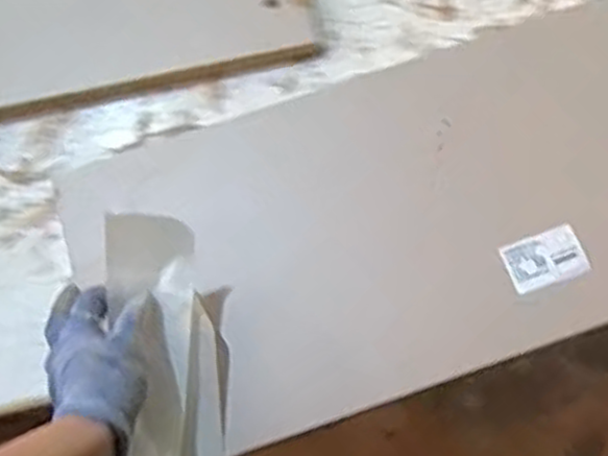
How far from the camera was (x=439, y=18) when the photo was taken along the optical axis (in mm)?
703

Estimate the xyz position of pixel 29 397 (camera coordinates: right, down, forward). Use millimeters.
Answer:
(-206, 128, 626)

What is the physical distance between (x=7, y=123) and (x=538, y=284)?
17.76 inches

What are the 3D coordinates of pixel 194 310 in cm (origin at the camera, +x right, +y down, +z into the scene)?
(-7.7, 5.9, 58.1)

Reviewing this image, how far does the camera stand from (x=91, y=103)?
2.256 feet

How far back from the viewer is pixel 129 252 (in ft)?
1.83

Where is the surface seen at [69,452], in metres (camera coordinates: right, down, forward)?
(-0.139, 0.134, 0.492)

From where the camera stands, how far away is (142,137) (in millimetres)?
677

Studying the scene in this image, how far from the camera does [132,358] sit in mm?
525

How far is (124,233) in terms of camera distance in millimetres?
553

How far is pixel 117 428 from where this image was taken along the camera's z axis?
50.5 centimetres

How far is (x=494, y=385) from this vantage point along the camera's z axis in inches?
51.21

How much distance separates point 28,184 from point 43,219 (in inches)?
1.52

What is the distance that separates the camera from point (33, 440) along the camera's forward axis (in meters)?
0.49
